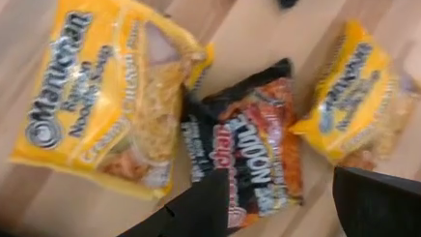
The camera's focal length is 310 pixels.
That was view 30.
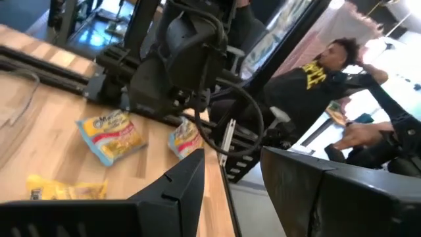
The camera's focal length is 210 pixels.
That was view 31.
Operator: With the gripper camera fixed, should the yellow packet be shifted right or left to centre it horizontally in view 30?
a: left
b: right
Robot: b: right
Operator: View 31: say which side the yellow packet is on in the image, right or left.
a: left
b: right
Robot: a: left
